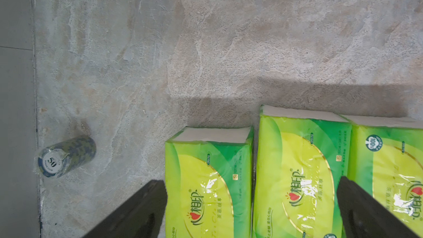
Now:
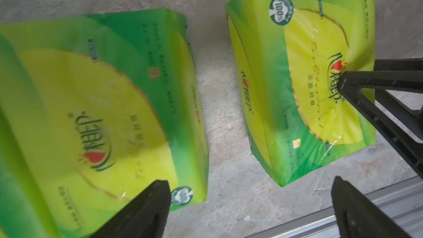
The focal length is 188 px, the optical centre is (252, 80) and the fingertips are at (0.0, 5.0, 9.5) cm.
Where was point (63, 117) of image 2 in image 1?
[287, 169]
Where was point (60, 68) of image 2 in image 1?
[295, 144]
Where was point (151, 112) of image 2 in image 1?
[332, 180]
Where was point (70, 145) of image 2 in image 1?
[284, 186]
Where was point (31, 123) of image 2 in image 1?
[271, 168]
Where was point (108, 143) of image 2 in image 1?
[302, 191]
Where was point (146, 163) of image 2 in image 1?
[317, 209]
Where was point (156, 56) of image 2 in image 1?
[342, 149]
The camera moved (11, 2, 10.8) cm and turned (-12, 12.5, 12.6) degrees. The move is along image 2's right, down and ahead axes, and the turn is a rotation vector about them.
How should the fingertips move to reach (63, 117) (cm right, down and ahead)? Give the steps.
Match in image 1: (287, 169)
Lens distortion: small
With the camera's turn undone = (287, 169) rotated by (12, -12.5, -12.6) degrees = (258, 119)
Parallax in x = 258 - 63 = 195 px
Pixels from centre = 258 - 252 = 6 px
Depth = (focal length * move right - pixels from centre * move ahead) / parallax = (188 * 11 - 6 * 10.8) / 195 = (2068 - 64.8) / 195 = 2003.2 / 195 = 10.3 cm
Right of the camera ≈ -10.3 cm
Down from the camera ≈ 1.8 cm
From the fingertips = (right, down, depth) - fingertips = (-10.3, 1.8, 10.3) - (0.0, 5.0, 9.5) = (-10.3, -3.2, 0.8) cm
Between the fingers? no
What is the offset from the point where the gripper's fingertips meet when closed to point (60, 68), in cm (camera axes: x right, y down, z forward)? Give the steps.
Match in image 1: (295, 144)
Lens distortion: small
With the camera's turn undone = (295, 144) rotated by (12, -12.5, -12.6) degrees = (260, 96)
Parallax in x = 260 - 60 = 200 px
Pixels from centre = 260 - 252 = 8 px
Depth = (focal length * move right - pixels from centre * move ahead) / parallax = (188 * 11 - 8 * 10.8) / 200 = (2068 - 86.4) / 200 = 1981.6 / 200 = 9.9 cm
Right of the camera = (x - centre x) * depth / focal length = (60 - 252) * 9.9 / 188 = -10.1 cm
Down from the camera = (y - centre y) * depth / focal length = (68 - 80) * 9.9 / 188 = -0.6 cm
From the fingertips = (right, down, depth) - fingertips = (-10.1, -0.6, 9.9) - (0.0, 5.0, 9.5) = (-10.1, -5.6, 0.4) cm
Between the fingers? no
